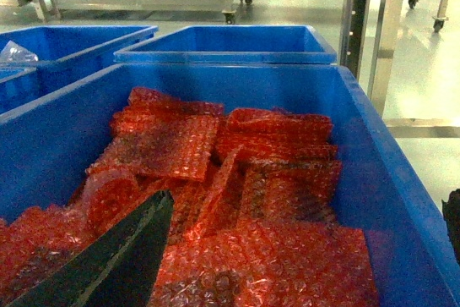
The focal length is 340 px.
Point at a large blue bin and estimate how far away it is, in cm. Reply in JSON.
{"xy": [224, 44], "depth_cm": 95.0}
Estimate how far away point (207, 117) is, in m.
0.456
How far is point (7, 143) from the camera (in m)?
0.295
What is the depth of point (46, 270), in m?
0.226
